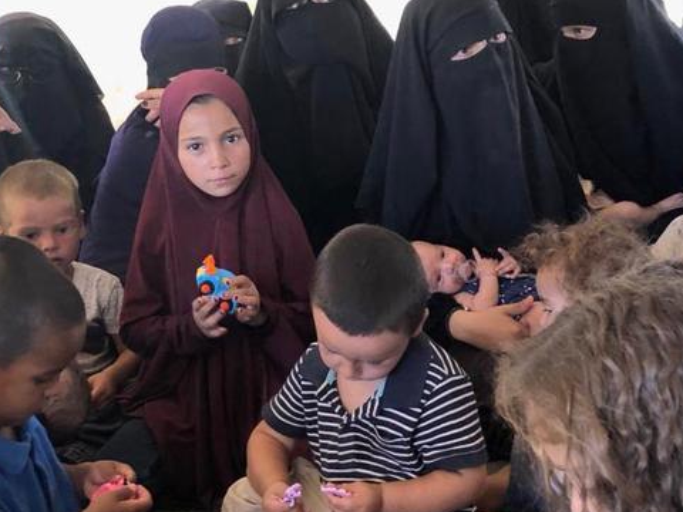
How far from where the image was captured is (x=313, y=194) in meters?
3.27

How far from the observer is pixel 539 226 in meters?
2.69

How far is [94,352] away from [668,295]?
198 centimetres

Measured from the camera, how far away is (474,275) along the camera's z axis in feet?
8.64

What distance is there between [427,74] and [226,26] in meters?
1.41

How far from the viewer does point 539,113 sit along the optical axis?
2973 millimetres

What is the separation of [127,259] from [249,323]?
0.71 meters

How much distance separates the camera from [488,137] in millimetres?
2682

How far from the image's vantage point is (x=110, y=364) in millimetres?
2658

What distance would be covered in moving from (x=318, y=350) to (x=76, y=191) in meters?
0.99

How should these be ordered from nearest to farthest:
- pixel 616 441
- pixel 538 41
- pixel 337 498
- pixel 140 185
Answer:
pixel 616 441
pixel 337 498
pixel 140 185
pixel 538 41

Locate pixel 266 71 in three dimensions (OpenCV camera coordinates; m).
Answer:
(-0.28, -0.70, 3.23)

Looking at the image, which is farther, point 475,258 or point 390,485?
point 475,258

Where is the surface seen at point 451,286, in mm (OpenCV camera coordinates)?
(333, 92, 2598)

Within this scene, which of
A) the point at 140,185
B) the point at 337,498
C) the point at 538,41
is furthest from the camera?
the point at 538,41

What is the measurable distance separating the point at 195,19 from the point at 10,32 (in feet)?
2.50

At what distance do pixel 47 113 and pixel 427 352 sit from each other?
210 centimetres

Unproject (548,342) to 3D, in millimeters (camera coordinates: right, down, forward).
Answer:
(273, 113, 1135)

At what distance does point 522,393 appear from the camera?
1.14 meters

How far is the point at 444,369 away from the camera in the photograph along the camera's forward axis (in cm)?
188

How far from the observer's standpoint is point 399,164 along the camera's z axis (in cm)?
276

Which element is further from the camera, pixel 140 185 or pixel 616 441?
pixel 140 185

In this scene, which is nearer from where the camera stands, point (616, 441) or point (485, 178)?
point (616, 441)
